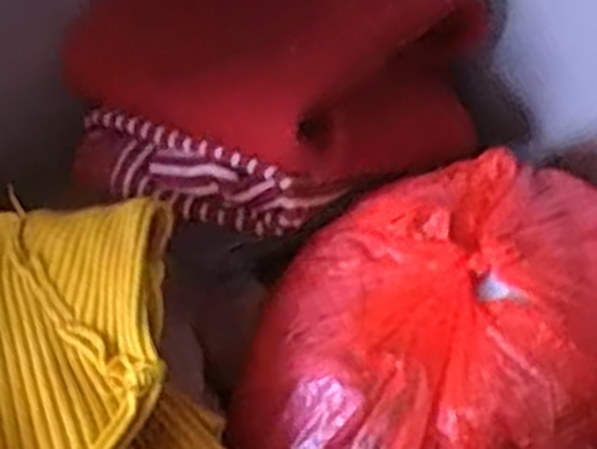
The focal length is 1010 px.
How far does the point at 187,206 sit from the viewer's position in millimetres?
667

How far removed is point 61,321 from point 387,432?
19.1 cm

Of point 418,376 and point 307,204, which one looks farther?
point 307,204

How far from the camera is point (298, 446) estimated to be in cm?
58.3

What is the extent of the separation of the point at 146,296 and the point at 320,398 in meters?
0.12

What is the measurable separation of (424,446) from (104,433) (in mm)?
182

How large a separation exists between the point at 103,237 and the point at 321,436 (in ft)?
0.55

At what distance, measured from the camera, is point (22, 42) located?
2.405 feet

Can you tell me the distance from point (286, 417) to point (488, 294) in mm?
137

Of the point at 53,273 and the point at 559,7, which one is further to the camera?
the point at 559,7

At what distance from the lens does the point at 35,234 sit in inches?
22.46

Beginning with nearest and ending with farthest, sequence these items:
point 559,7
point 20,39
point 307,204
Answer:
point 307,204, point 20,39, point 559,7

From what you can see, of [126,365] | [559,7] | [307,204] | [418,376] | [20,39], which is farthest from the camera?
[559,7]

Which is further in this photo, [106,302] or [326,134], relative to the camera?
[326,134]

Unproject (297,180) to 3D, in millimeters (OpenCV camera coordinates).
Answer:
(-1, -26, 623)

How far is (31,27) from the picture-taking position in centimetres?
72.3

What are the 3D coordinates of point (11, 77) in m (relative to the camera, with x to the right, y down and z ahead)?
(-0.215, -0.110, 0.755)

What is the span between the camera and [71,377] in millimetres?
522

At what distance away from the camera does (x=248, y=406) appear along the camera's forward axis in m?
0.60

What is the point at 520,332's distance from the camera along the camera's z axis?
0.57 meters

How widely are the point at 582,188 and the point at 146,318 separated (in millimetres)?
301

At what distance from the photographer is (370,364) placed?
22.78 inches

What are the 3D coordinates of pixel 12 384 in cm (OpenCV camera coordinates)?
(-15.0, 8.4, 51.8)
